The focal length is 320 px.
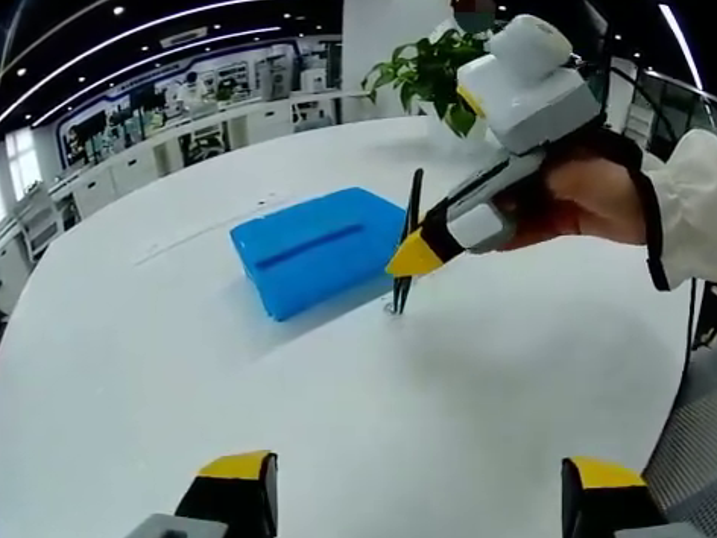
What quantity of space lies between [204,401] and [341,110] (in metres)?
3.16

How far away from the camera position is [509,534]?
0.394ft

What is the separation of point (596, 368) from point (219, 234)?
487mm

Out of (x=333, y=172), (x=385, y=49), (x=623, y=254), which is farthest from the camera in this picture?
(x=385, y=49)

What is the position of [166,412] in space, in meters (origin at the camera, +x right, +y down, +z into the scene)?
(-0.166, 0.110, 0.212)

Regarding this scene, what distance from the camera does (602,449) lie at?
147 millimetres

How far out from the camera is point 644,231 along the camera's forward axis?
14.1cm

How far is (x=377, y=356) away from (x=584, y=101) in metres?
0.23

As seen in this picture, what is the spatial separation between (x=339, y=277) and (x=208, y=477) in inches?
8.91

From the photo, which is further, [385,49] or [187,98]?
[187,98]

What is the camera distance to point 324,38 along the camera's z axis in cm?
374.3

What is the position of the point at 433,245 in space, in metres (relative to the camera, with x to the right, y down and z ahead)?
(0.048, -0.015, 0.203)

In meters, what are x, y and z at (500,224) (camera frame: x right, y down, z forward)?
(0.080, -0.027, 0.170)

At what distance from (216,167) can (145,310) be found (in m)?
0.56

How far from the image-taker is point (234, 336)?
27.6 centimetres

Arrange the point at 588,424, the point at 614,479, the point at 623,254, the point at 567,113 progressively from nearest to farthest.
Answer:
1. the point at 614,479
2. the point at 567,113
3. the point at 588,424
4. the point at 623,254

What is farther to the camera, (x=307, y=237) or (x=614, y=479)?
(x=307, y=237)

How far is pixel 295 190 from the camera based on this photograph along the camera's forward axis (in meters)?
0.55

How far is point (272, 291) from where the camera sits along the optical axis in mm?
265

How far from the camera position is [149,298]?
1.112ft

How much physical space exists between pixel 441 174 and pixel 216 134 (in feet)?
12.25

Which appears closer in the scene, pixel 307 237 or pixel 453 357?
pixel 453 357

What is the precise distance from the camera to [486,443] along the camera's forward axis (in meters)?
0.17
